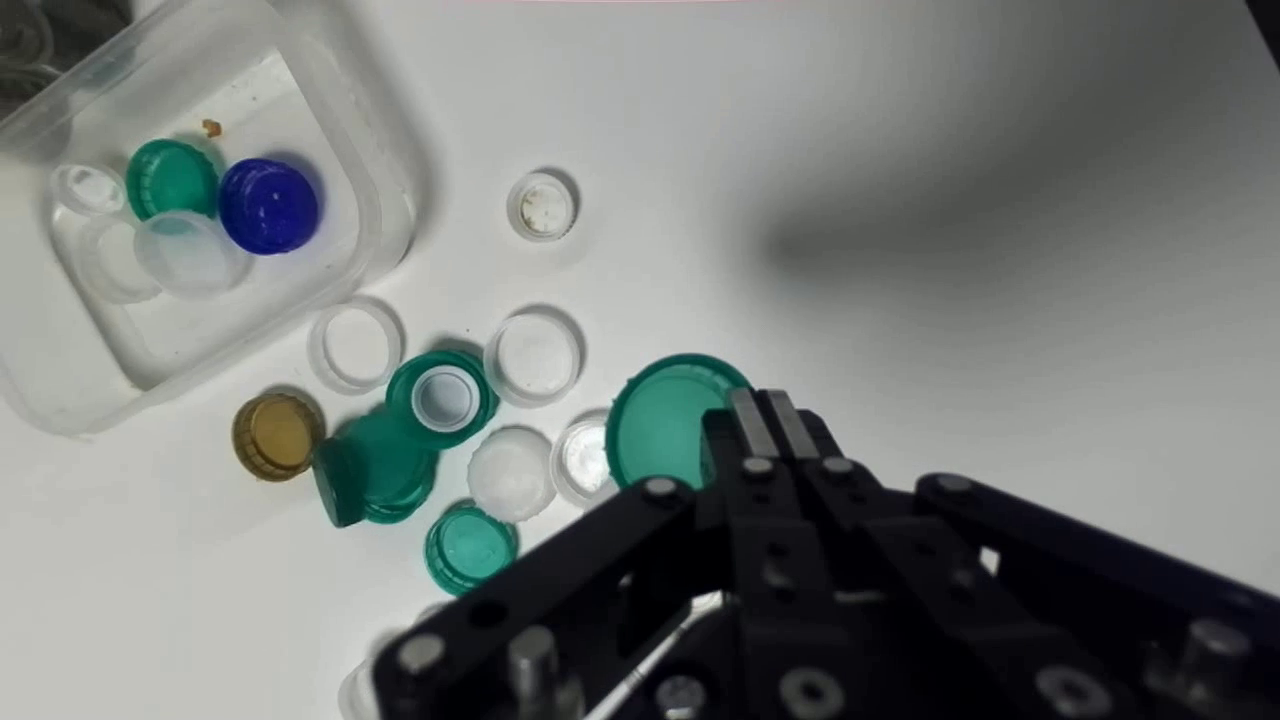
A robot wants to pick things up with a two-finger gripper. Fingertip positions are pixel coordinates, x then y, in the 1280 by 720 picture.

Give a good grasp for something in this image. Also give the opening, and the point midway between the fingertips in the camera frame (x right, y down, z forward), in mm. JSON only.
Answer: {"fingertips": [[186, 310], [197, 130]], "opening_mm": 80, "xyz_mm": [-196, -61, 306]}

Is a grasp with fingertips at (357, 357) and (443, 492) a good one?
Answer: No

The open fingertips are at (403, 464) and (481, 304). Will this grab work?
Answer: No

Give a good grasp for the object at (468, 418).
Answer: [[424, 326], [491, 455]]

